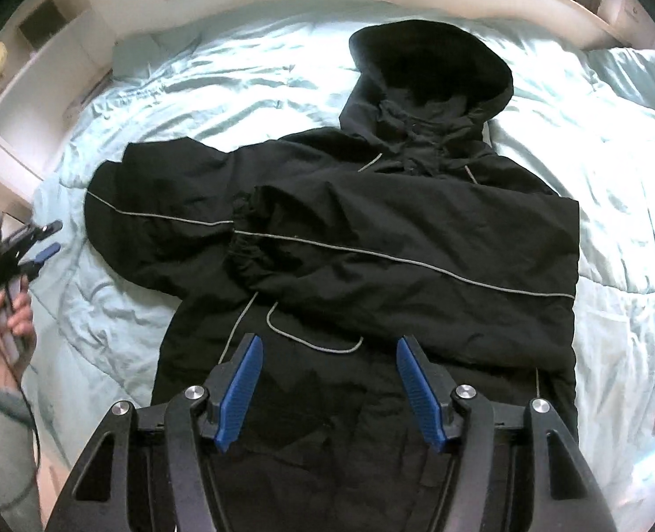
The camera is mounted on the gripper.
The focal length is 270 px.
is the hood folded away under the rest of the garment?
no

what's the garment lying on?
a bed with a pale quilted cover

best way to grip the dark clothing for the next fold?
pinch an edge of the fabric, lift gently and fold over slowly

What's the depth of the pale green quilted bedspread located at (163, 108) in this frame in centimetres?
46 cm

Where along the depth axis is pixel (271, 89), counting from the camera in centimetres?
41 cm

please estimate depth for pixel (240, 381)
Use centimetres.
9 cm

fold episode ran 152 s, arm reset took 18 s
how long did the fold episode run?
152 s

